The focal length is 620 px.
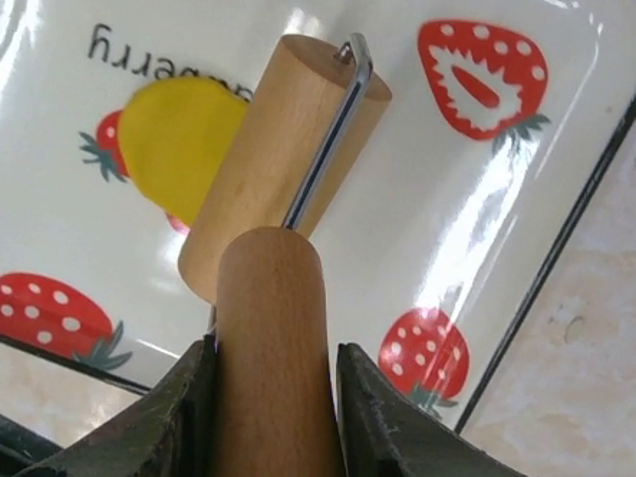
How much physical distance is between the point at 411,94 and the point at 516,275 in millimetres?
99

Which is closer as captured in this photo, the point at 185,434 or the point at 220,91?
the point at 185,434

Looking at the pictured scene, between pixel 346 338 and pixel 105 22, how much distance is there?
18.6 centimetres

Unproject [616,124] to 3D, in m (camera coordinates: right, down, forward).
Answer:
(0.128, -0.049, 0.271)

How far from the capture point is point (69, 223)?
309 mm

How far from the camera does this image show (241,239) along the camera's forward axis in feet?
0.515

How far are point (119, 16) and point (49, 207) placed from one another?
100 mm

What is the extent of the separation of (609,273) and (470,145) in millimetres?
92

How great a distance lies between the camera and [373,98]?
21.1 cm

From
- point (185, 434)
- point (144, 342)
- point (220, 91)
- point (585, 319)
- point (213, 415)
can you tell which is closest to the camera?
point (185, 434)

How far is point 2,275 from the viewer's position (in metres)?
0.322

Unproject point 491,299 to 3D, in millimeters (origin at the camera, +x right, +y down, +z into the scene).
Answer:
(84, 30, 302)

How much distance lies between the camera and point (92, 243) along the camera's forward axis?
0.311 metres

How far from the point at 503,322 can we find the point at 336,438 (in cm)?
21.2

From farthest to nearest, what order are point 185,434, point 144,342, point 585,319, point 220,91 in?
point 144,342, point 585,319, point 220,91, point 185,434

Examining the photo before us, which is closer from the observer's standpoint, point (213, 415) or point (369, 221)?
point (213, 415)

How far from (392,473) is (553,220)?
0.235 meters

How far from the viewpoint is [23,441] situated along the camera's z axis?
14.32 inches

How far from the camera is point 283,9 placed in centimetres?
26.8

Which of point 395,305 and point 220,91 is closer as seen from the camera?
point 220,91

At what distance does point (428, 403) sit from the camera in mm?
323

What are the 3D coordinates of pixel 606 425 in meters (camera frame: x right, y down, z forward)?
(0.150, 0.097, 0.321)

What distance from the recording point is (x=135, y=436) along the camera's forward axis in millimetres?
87
